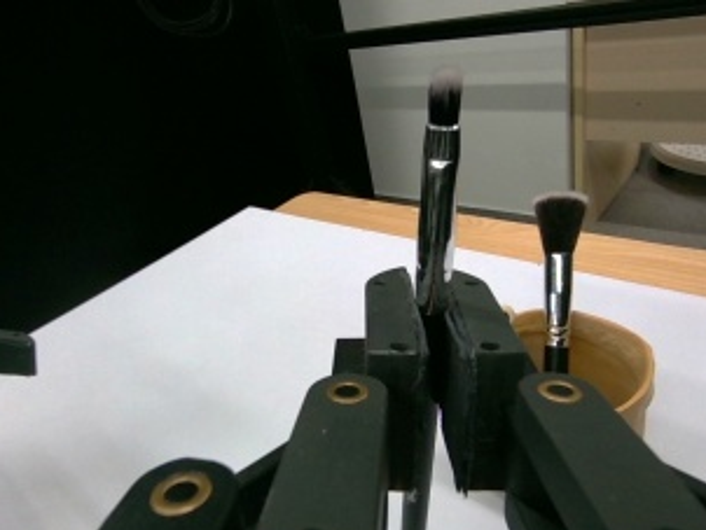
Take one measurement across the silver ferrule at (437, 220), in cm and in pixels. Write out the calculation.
Actual span ≈ 3.4 cm
Opposite edges: (432, 314), (442, 127)
Apparent span = √((442 − 432)² + (314 − 127)²) = 187 px
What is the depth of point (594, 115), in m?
1.359
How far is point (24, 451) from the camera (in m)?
0.362
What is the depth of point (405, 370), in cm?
7.9
